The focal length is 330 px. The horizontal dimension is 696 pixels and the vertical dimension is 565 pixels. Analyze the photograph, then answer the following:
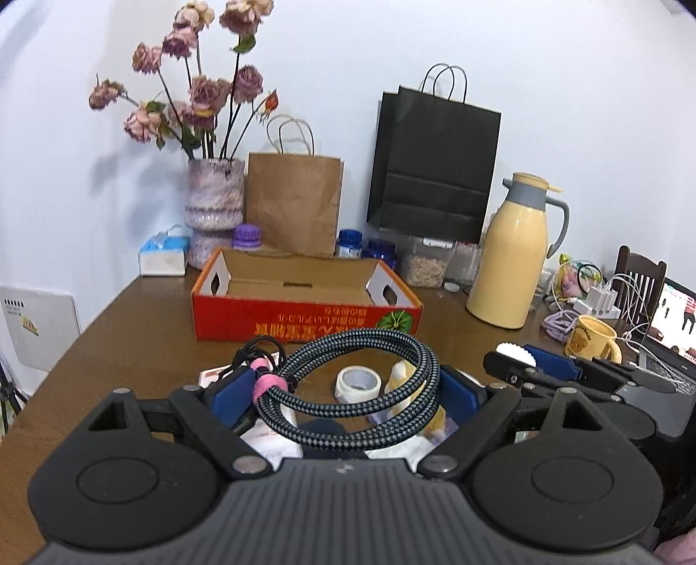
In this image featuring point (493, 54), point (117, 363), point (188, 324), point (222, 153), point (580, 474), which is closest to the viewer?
point (580, 474)

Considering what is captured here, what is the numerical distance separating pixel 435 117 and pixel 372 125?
0.509ft

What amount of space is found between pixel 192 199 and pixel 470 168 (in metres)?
0.599

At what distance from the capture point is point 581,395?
78 mm

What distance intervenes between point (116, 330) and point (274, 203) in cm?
41.7

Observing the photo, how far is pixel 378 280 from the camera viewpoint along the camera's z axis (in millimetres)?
642

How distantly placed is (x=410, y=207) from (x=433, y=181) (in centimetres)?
7.9

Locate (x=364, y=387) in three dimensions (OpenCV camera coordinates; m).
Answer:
(0.022, 0.116, 0.374)

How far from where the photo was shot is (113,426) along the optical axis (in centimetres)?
7.2

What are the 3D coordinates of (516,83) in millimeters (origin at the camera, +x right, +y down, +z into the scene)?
(477, -579, 683)

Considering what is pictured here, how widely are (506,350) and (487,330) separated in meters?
0.393

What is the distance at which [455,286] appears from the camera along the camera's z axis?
2.578 ft

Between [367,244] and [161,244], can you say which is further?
[367,244]

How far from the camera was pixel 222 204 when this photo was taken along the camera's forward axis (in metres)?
0.606

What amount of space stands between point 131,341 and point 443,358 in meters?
0.462

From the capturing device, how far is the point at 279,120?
26.09 inches

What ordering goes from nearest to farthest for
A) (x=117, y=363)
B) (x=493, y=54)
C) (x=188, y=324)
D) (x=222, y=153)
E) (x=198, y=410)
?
(x=198, y=410)
(x=117, y=363)
(x=188, y=324)
(x=222, y=153)
(x=493, y=54)

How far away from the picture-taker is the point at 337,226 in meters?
0.741

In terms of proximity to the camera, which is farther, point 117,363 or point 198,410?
point 117,363

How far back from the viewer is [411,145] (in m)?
0.632

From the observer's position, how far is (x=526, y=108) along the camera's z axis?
2.347 ft

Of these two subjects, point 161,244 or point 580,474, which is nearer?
point 580,474

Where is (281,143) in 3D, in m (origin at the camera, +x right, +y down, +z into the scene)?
(-0.149, -0.338, 0.686)
